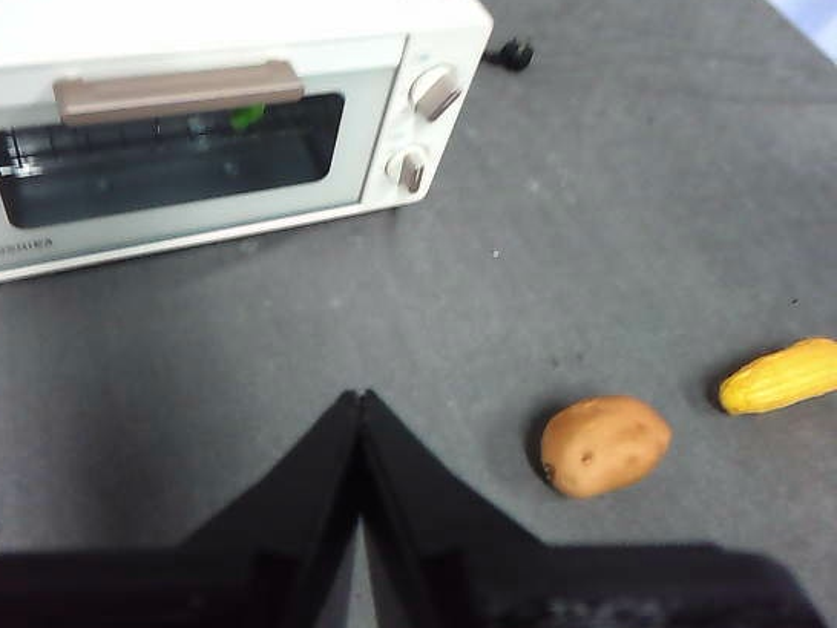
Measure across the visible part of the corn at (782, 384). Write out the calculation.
True size ≈ 4.1 cm
Edges: (772, 354), (789, 405)
Size in the image = √((789 − 772)² + (405 − 354)²) = 54 px
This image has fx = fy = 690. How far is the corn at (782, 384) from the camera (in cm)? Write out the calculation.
Distance from the camera = focal length × true size / size in the image = 690 × 4.1 / 54 = 52.4 cm
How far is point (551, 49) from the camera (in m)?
0.82
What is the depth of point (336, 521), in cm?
9.5
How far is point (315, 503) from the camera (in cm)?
8.8
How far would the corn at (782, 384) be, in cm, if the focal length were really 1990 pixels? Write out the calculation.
Distance from the camera = focal length × true size / size in the image = 1990 × 4.1 / 54 = 151.1 cm
